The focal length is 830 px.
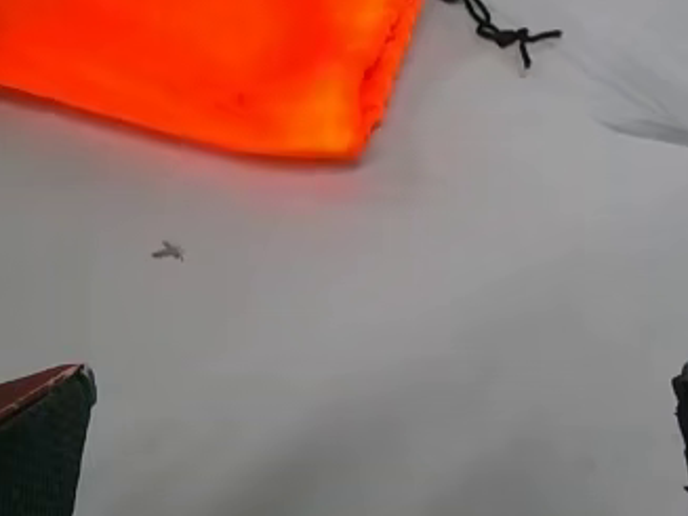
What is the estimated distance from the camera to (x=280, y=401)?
22.0 centimetres

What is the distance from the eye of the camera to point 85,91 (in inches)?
11.32

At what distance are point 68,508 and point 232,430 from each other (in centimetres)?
12.2

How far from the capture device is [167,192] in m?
0.27

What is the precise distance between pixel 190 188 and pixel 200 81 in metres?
0.05

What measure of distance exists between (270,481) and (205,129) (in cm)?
13.3

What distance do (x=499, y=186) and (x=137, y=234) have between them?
12.9 centimetres

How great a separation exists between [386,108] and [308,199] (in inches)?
2.48

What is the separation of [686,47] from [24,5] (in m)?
0.28

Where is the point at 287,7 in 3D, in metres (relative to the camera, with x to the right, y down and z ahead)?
(-0.022, -0.097, 0.327)

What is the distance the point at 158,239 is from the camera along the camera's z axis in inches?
10.09

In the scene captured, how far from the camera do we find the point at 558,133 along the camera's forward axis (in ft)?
1.07

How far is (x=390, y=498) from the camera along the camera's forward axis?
20.0 cm

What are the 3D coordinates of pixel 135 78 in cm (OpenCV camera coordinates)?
(-7.4, -6.3, 29.5)

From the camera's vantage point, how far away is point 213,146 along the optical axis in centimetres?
29.2

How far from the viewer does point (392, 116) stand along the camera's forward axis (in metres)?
0.32

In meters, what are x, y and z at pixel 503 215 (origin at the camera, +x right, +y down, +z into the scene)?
(0.055, -0.014, 0.290)

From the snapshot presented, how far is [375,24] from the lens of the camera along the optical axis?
0.32m
